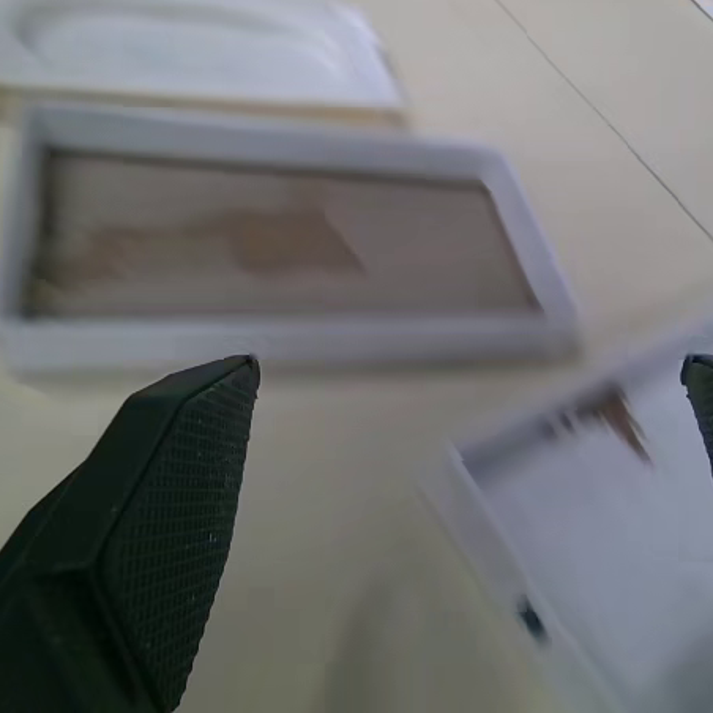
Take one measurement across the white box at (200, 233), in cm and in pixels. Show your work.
Actual size ≈ 20.5 cm
Edge pixels: (3, 239), (537, 225)
Size in the image = √((537 − 3)² + (239 − 225)²) = 534 px
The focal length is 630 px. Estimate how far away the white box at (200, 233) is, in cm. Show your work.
Depth = focal length × actual size ÷ size in the image = 630 × 20.5 ÷ 534 = 24.2 cm
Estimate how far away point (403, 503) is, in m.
0.180
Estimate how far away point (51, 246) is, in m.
0.194
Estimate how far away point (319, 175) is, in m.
0.259
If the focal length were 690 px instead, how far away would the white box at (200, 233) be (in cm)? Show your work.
Depth = focal length × actual size ÷ size in the image = 690 × 20.5 ÷ 534 = 26.5 cm
